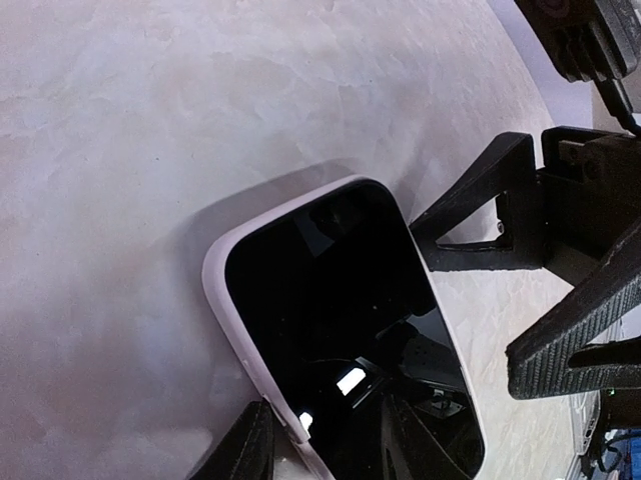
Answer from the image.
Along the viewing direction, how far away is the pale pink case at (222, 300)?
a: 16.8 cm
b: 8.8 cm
b
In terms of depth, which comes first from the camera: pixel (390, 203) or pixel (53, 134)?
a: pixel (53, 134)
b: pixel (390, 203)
a
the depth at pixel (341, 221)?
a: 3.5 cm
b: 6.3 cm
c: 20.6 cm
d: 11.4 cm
d
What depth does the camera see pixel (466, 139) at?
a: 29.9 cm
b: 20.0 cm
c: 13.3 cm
b
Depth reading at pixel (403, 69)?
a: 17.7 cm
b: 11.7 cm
a
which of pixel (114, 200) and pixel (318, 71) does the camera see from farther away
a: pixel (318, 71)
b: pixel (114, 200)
a
